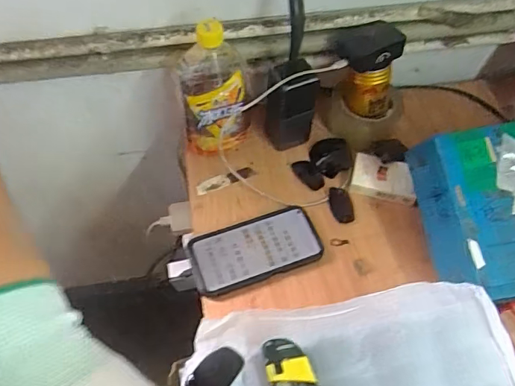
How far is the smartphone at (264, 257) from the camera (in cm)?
58.5
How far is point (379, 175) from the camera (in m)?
0.628
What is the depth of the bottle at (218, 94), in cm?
60.3
